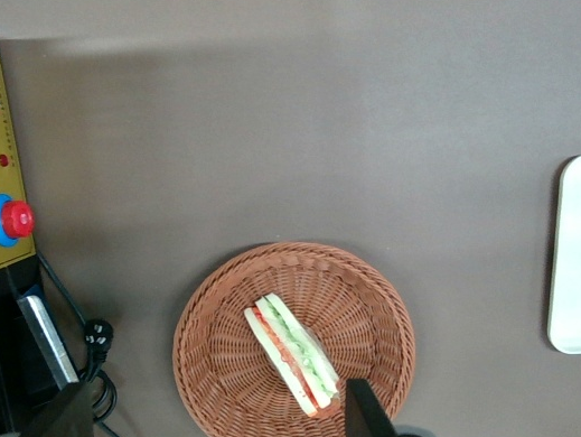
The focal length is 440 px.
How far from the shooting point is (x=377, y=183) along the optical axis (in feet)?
1.800

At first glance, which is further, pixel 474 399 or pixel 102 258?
pixel 474 399

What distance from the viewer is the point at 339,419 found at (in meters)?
0.567

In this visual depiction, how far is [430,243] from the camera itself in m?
0.564

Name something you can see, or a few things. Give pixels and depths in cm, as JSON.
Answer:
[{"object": "sandwich", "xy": [292, 353], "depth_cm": 48.0}]

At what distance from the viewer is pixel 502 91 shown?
1.781 ft

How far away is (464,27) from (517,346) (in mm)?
417

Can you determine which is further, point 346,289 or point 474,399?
point 474,399

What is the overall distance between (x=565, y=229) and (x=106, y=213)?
58.3 centimetres

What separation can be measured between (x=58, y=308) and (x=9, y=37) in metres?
0.329

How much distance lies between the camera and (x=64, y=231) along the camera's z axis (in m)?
0.532

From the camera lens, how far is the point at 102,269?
0.541 meters

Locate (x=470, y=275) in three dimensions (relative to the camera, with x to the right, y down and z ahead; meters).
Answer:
(0.236, 0.075, 0.573)

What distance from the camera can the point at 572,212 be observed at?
564mm

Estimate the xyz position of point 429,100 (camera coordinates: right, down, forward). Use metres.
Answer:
(0.168, -0.143, 0.539)

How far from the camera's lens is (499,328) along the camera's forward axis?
23.04 inches

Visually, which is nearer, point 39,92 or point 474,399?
point 39,92

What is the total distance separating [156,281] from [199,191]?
13.0 centimetres
